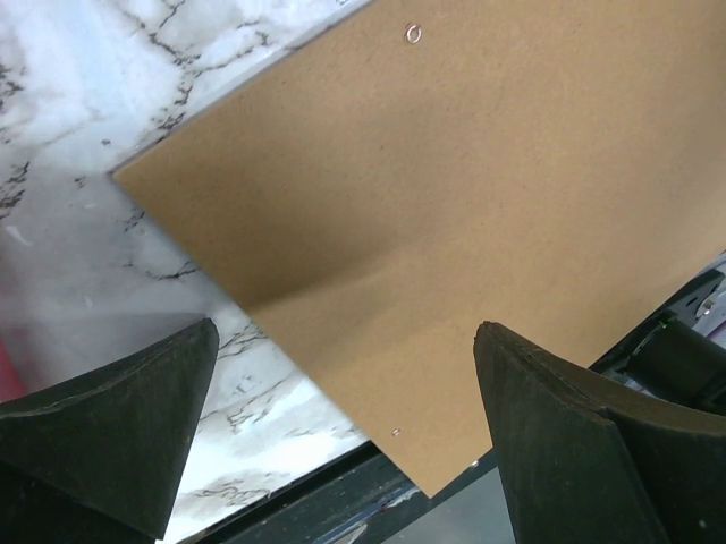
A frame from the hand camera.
Relative to the jaws, the side-to-side position of the brown board at column 515, row 169 is 6.9 cm to the right.
In the gripper's forward direction, the gap from the tips to the brown board at column 515, row 169 measures 7.2 cm.
